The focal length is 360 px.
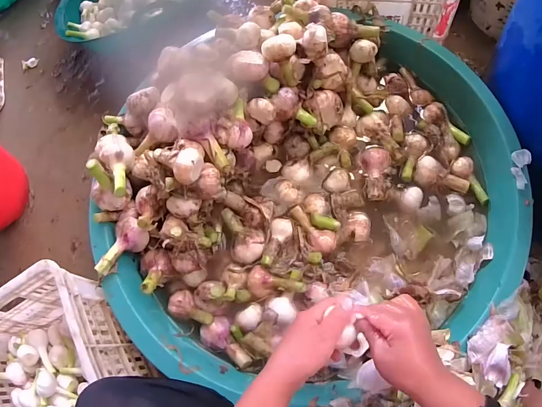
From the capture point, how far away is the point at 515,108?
53.3 cm

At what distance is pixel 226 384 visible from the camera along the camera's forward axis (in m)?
0.47

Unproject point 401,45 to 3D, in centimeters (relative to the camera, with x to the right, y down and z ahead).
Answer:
(26.2, -32.3, 65.4)

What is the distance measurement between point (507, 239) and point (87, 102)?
3.499 ft

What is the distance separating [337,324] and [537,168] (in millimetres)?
506

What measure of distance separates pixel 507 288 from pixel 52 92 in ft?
4.15

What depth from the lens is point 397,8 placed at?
2.311 feet

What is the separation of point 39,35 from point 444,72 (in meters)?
1.43

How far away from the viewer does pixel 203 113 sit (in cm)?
49.1

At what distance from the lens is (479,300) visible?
1.590ft

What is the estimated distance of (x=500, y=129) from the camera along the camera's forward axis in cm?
53.4

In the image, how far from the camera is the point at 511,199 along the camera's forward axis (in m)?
0.50

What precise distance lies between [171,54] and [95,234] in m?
0.34

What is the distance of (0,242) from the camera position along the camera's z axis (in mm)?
816

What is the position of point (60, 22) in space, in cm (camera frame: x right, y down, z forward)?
(-65.4, -51.8, 85.5)

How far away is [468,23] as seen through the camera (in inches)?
35.81

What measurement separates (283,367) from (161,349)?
0.789 ft

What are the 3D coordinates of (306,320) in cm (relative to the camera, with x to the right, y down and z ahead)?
(3.6, 12.8, 37.7)
